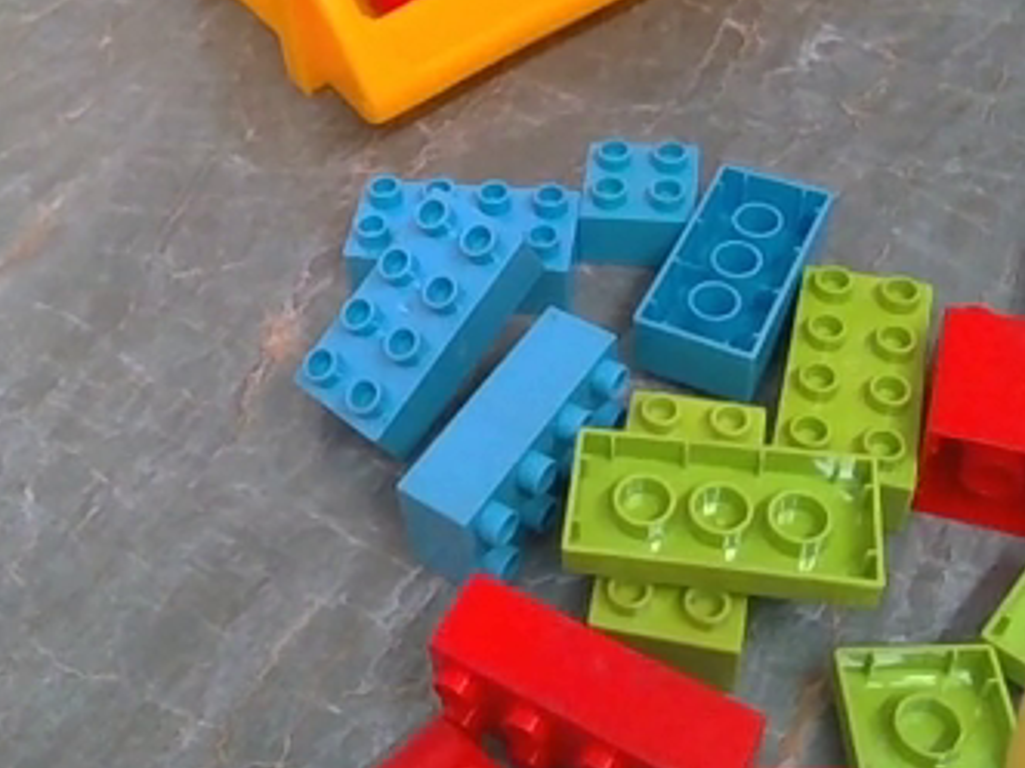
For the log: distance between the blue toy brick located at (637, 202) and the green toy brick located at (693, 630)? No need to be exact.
Best guess: 13 centimeters.
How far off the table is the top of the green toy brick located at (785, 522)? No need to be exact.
It reaches 3 centimeters.
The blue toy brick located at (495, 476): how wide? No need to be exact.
3 centimeters or so.
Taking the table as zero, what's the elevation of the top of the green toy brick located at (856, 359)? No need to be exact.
It reaches 2 centimeters.
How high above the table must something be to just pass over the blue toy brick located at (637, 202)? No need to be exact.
Its top is 2 centimeters up.
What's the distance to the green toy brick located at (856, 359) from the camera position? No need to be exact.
29 centimeters from the camera.
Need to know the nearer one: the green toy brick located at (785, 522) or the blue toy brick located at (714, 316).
The green toy brick is the nearer one.
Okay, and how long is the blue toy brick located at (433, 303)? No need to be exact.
Looks like 6 centimeters.
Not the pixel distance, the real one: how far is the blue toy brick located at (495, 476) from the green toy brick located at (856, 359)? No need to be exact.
Around 10 centimeters, point to point.
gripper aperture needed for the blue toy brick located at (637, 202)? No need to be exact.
Around 3 centimeters, I'd say.
